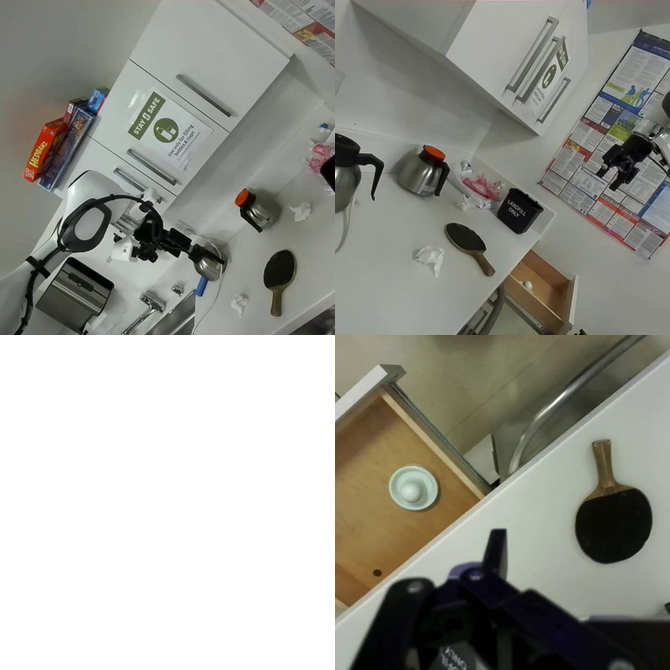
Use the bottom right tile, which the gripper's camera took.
Which is the more distant of the black paddle located at (613, 525) and the pale round dish located at (431, 490)?
Answer: The pale round dish is more distant.
Is the curved metal bar located at (559, 400) more remote from the camera than point (492, 417)? Return a boolean.
Answer: false
I need to know: is the counter located at (532, 540) over 100 centimetres from the camera? Return a boolean.
Answer: false
What's the distance from my viewpoint to the open wooden drawer located at (337, 494)?
Answer: Estimated at 75.4 centimetres.
